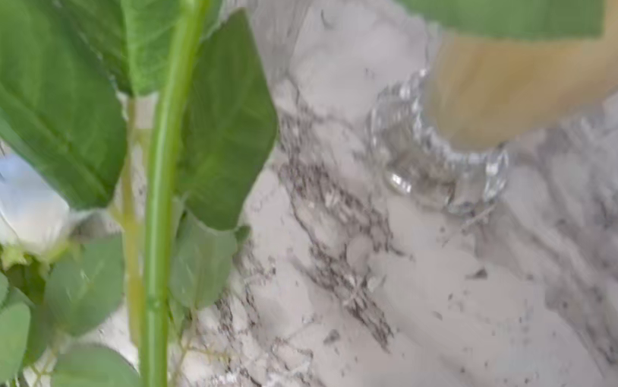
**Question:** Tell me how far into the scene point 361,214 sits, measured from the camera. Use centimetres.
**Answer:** 35 centimetres

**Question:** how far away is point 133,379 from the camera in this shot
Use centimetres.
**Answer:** 26 centimetres

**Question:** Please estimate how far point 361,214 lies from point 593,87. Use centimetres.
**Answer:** 13 centimetres

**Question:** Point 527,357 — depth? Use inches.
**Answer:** 13 inches

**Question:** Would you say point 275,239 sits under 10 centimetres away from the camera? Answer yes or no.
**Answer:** no

